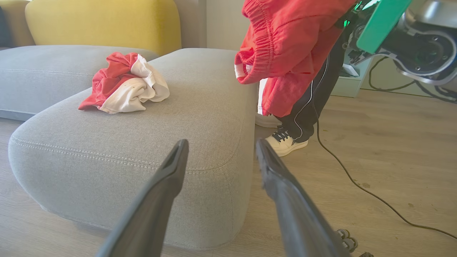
[request] Length of the clothing at column 129, row 83? Roughly is fine. Say it as you would aloud.
[reply] Nineteen centimetres.
[request] Depth estimate for the clothing at column 129, row 83, please. Roughly is fine. Say it as you would aloud.
[reply] Thirty-nine centimetres.
